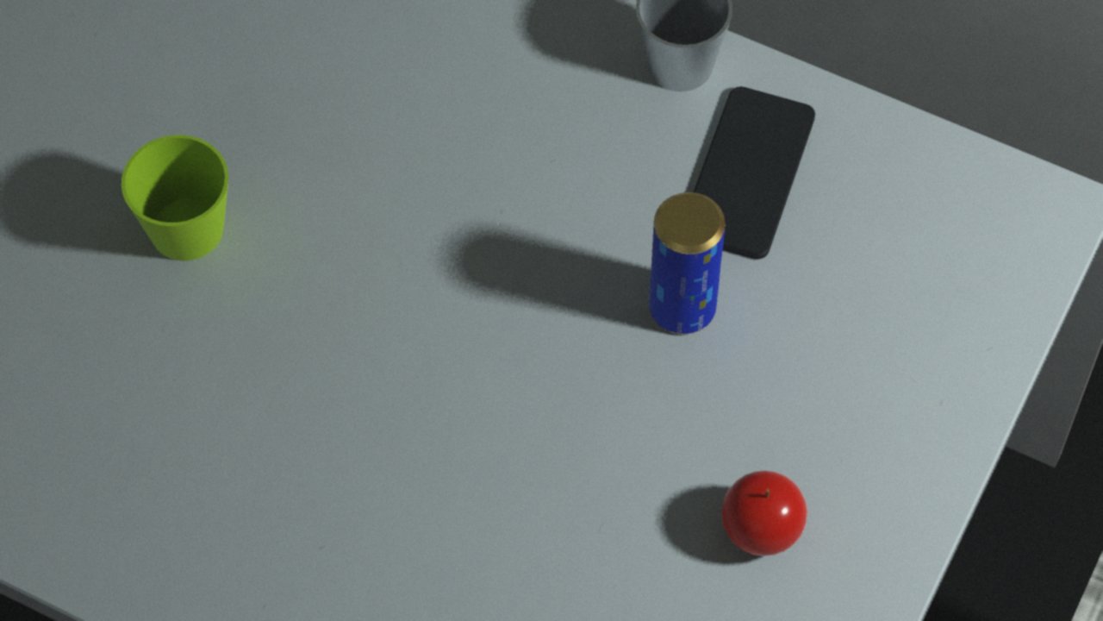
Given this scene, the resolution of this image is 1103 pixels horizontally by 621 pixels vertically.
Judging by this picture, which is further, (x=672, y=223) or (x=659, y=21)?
(x=659, y=21)

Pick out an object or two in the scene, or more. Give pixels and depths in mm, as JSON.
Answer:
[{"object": "can", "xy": [686, 262], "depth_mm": 1995}, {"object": "cup", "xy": [682, 39], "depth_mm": 2228}]

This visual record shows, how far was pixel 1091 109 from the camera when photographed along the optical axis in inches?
97.53

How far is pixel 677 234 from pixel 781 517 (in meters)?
0.222

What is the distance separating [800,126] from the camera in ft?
7.157

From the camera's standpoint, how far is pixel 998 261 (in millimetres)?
2129

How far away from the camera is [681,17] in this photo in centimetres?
221.1

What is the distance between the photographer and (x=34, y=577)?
6.565 feet

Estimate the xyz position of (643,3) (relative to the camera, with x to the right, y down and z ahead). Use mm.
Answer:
(74, -247, 2165)

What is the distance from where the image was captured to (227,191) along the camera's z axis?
2.087 m

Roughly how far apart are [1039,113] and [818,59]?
0.230 metres

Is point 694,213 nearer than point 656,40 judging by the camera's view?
Yes

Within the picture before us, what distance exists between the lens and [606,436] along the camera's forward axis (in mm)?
2056

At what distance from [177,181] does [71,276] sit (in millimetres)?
113

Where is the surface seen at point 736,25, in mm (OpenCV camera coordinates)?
(182, -280, 2640)

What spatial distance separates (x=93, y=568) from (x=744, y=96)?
2.133ft

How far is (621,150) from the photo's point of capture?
2.181 m

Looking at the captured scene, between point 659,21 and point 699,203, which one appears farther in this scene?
point 659,21
